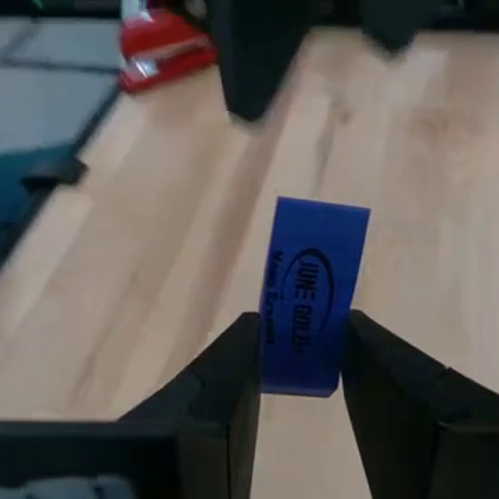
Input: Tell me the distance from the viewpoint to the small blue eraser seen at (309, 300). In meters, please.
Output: About 0.099 m
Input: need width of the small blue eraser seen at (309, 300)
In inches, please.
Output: About 0.8 in
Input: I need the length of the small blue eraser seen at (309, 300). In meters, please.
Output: About 0.045 m
